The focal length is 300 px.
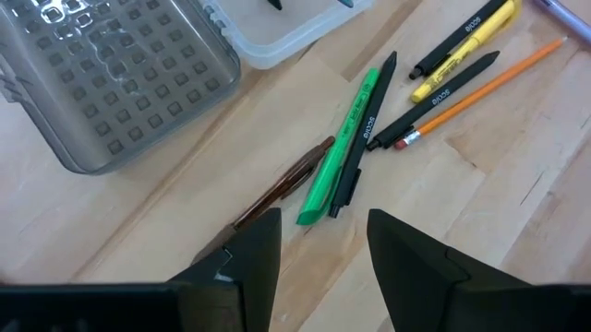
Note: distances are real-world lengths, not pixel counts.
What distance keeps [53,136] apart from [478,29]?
0.36 metres

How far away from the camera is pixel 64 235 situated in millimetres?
211

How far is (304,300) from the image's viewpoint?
8.48 inches

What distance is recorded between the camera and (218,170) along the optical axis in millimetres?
227

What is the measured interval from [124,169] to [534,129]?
0.34 m

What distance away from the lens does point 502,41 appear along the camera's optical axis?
0.27 metres

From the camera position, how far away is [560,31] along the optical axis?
272 mm

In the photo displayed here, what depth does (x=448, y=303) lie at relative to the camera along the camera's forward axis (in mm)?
59

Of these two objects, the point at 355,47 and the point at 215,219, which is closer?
the point at 215,219

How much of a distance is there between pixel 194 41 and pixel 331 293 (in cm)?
22.3

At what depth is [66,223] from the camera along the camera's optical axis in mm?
212

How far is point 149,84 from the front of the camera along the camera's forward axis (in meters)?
0.23

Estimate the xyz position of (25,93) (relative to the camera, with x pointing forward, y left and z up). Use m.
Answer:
(0.225, 0.207, 0.058)

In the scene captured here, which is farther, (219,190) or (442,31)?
(442,31)

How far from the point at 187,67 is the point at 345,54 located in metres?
0.13

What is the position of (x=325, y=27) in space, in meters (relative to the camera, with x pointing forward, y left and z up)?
(0.254, -0.023, 0.121)

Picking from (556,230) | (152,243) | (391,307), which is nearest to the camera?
(391,307)
